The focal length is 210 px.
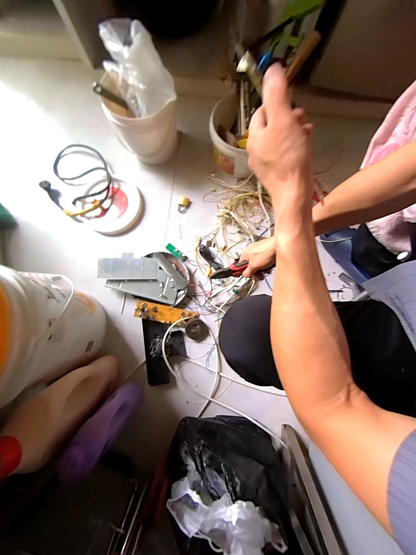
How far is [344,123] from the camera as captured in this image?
812mm

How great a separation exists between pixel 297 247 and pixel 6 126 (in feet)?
5.00

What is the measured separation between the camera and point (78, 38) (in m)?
0.75

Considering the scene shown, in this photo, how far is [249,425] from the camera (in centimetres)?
62.5

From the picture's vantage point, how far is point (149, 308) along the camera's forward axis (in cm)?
67.0

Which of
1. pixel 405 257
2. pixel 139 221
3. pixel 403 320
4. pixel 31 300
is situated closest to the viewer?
pixel 403 320

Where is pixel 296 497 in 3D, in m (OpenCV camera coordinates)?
(0.254, 0.629, 0.601)

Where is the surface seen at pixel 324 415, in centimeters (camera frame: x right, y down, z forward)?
(11.0, 13.0, 19.8)

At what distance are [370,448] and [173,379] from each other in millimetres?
597

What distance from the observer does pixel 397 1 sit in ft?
2.12

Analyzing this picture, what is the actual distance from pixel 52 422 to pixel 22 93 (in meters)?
1.49

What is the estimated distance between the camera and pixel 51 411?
1.439ft

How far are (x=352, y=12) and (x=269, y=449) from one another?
131.3cm

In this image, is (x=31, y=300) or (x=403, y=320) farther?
(x=31, y=300)

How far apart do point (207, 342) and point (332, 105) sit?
96.5cm

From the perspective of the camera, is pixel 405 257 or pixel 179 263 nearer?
pixel 405 257

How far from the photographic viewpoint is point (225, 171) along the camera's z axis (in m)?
0.79

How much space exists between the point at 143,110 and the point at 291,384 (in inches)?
30.96

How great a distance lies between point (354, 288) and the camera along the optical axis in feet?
2.32

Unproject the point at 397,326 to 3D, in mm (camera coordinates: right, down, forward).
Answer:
(303, 79, 334)

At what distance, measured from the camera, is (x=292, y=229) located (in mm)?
229

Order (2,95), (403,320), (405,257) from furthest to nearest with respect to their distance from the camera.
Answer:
(2,95)
(405,257)
(403,320)

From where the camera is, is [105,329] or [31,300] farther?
[105,329]
